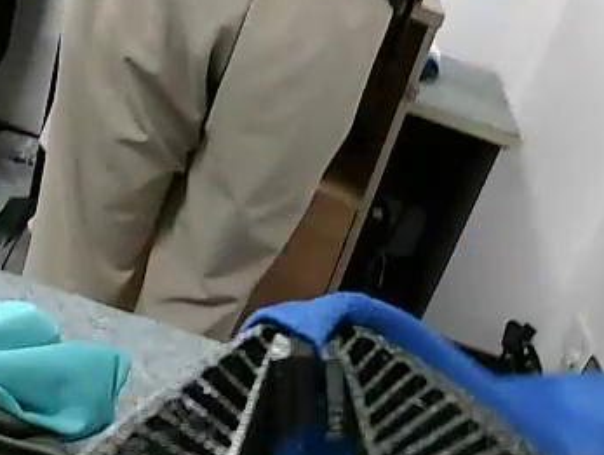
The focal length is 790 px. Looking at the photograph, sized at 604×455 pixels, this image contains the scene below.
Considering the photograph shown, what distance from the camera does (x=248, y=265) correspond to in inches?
37.01

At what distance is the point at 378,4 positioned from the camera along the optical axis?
2.647 feet

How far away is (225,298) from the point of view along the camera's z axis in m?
0.96

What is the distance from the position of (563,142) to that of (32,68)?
1.24m

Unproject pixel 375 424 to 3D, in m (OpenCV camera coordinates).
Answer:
(0.009, 0.025, 0.102)

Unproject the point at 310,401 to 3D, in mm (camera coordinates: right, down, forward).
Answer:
(1, 27, 125)

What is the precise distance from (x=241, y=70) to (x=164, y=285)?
29.7 cm

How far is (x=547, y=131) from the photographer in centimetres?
159.5

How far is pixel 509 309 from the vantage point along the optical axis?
1.71 m

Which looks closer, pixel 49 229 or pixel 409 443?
pixel 409 443

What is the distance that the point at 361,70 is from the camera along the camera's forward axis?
2.765 ft

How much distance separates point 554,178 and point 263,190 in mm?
914

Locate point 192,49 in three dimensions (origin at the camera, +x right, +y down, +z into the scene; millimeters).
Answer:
(-109, -176, 785)

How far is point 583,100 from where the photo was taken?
1.52m

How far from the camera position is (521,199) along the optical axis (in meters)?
1.66

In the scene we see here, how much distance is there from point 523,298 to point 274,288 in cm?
62.9

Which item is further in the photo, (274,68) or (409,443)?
(274,68)

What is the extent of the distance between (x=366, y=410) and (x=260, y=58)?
2.322 ft

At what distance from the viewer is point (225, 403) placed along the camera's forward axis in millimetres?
107

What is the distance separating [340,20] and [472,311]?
3.642 ft
